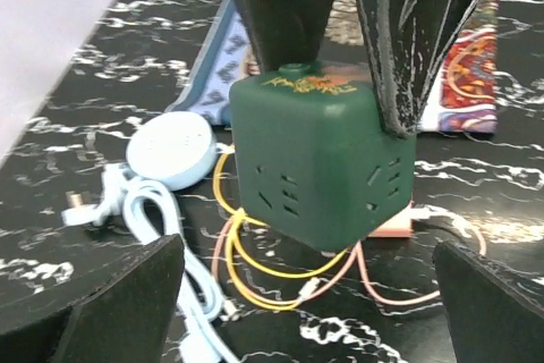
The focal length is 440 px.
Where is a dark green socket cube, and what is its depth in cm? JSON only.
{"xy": [323, 174], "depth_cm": 14.6}
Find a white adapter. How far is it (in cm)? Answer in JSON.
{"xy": [171, 150], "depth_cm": 51.1}
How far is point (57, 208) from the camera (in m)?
0.55
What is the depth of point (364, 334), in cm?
39.1
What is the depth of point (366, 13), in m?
0.14
